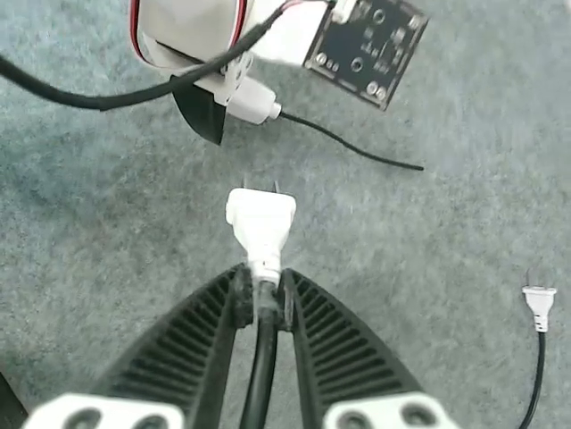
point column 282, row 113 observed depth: 303 millimetres.
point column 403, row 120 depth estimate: 333 millimetres.
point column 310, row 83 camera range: 314 millimetres.
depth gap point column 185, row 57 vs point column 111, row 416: 109 millimetres.
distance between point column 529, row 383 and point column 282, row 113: 318 millimetres.
